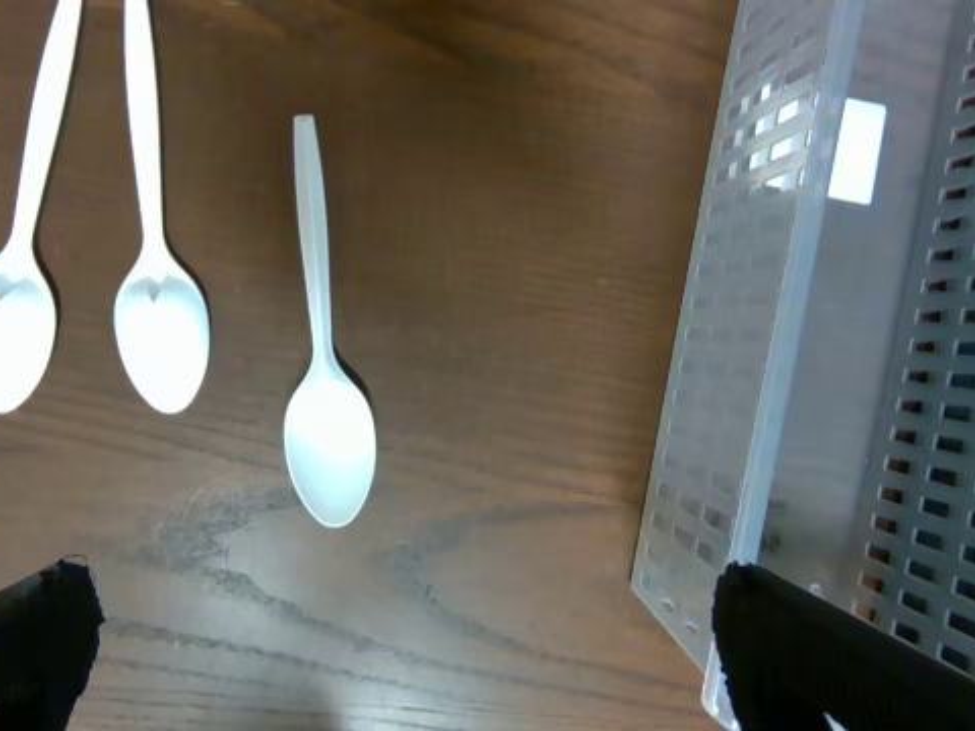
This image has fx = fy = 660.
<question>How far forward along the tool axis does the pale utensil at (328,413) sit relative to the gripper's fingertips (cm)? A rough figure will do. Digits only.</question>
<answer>17</answer>
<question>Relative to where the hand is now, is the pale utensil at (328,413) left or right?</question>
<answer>left</answer>
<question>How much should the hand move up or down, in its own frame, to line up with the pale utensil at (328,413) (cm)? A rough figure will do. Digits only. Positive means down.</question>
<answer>7</answer>
